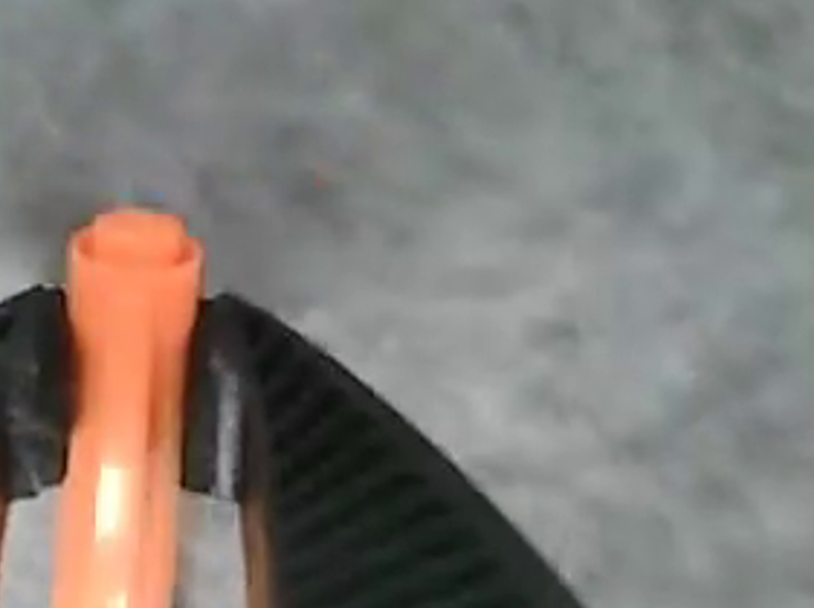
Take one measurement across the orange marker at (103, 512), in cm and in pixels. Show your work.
Actual span ~ 1.1 cm
Opposite edges: (60, 511), (175, 515)
Span in the image = sqrt((175 - 60)**2 + (515 - 511)**2) = 115 px
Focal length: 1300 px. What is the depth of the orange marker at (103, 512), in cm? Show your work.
Distance from the camera = focal length * actual span / span in the image = 1300 * 1.1 / 115 = 12.4 cm
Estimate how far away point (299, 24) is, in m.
0.123
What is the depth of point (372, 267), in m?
0.129
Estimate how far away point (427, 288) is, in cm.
12.9
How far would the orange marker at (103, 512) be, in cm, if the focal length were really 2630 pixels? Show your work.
Distance from the camera = focal length * actual span / span in the image = 2630 * 1.1 / 115 = 25.2 cm
